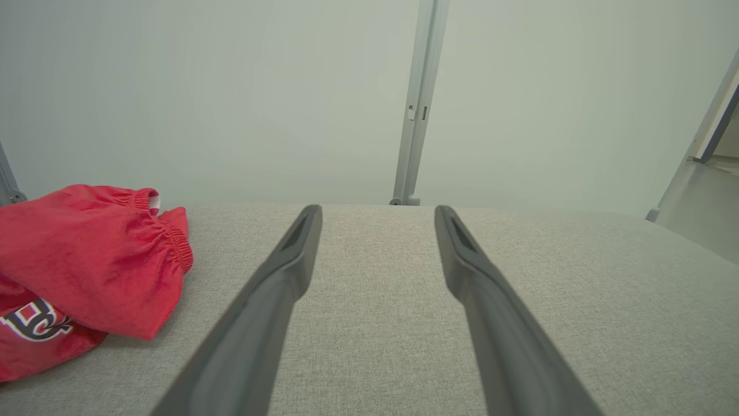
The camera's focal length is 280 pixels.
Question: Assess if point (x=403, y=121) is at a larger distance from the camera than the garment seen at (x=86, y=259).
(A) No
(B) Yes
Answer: B

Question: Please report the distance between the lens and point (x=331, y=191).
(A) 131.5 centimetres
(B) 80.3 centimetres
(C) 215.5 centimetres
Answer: B

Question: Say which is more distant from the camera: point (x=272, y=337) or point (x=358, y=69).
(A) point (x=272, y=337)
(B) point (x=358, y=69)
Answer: B

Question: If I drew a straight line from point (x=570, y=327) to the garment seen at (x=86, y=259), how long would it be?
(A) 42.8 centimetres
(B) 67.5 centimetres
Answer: A

